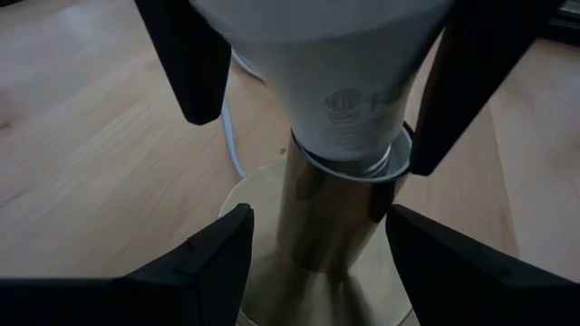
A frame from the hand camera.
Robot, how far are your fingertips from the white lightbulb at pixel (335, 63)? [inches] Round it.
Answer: approximately 3in
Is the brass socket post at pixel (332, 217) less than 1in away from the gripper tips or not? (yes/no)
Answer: yes
